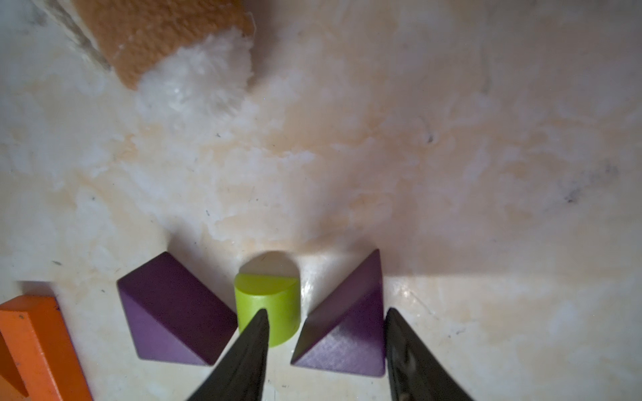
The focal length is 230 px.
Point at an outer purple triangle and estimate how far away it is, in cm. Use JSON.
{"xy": [181, 322], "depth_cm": 11.2}
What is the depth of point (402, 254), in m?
0.11
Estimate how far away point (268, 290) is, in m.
0.11
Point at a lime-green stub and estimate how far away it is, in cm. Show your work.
Location: (273, 293)
Opposite edges: (236, 310), (300, 310)
Span in the image = 300 - 236 = 64 px
True span ≈ 3.2 cm
Depth = focal length × true span / span in the image = 230 × 3.2 / 64 = 11.5 cm
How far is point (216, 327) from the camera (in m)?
0.12
